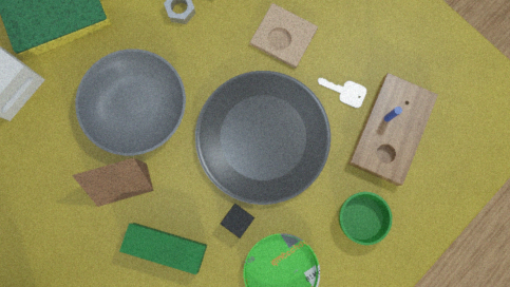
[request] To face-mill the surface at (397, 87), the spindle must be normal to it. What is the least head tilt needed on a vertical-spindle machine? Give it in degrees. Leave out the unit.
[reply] 0
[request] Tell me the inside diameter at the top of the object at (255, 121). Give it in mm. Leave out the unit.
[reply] 153
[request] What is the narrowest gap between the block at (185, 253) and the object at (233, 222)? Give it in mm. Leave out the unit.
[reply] 28
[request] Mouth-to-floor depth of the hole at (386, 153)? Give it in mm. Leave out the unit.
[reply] 16
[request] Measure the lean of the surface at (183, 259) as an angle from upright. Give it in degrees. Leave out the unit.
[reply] 90
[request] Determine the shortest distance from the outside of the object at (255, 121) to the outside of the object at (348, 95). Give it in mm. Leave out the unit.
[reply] 18
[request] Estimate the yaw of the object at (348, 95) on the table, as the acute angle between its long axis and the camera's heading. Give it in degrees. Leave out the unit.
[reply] 64
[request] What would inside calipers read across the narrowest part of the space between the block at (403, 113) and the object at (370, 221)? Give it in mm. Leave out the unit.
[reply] 23
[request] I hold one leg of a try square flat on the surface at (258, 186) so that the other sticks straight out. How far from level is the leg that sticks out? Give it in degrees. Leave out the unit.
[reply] 72
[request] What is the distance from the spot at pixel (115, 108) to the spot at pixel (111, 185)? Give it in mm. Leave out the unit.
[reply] 96
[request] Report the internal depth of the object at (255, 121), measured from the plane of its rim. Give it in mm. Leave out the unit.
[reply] 9
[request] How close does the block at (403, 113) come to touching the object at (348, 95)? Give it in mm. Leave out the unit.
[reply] 12
